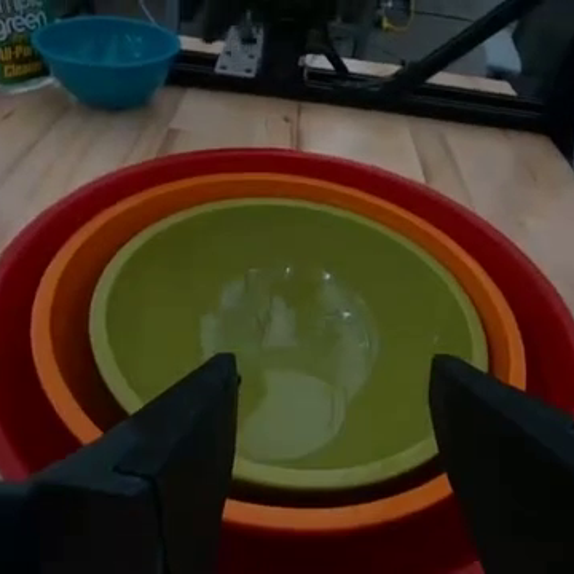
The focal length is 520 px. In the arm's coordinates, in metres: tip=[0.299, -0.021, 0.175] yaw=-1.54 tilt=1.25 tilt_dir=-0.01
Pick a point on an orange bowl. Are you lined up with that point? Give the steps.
Orange bowl: at (59, 345)
Going straight down, the gripper lands at: (301, 545)
Offset right in the picture ~ -0.099 m
Offset up in the picture ~ 0.076 m
Picture right, in the arm's axes = (cos(yaw), sin(yaw)) = (cos(-1.54), sin(-1.54)) = (0.031, -1.000)
Picture up, in the arm's axes = (-sin(yaw), cos(yaw)) = (1.000, 0.031)
Move = offset right * picture right + offset up * picture up = -0.099 * (0.031, -1.000) + 0.076 * (1.000, 0.031) = (0.073, 0.101) m
Target = tip + move = (0.299, -0.021) + (0.073, 0.101) = (0.372, 0.080) m
Distance to move = sqrt(0.073**2 + 0.101**2) = 0.125 m
Lined up (within 0.02 m)? 0.125 >= 0.02, so no
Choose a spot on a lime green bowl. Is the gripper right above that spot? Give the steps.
Lime green bowl: at (295, 311)
Going straight down, the gripper lands at: (301, 545)
Offset right in the picture ~ 0.002 m
Offset up in the picture ~ 0.159 m
Picture right, in the arm's axes = (cos(yaw), sin(yaw)) = (cos(-1.54), sin(-1.54)) = (0.031, -1.000)
Picture up, in the arm's axes = (-sin(yaw), cos(yaw)) = (1.000, 0.031)
Move = offset right * picture right + offset up * picture up = 0.002 * (0.031, -1.000) + 0.159 * (1.000, 0.031) = (0.159, 0.003) m
Target = tip + move = (0.299, -0.021) + (0.159, 0.003) = (0.458, -0.018) m
Distance to move = sqrt(0.159**2 + 0.003**2) = 0.159 m
Lined up (within 0.02 m)? 0.159 >= 0.02, so no
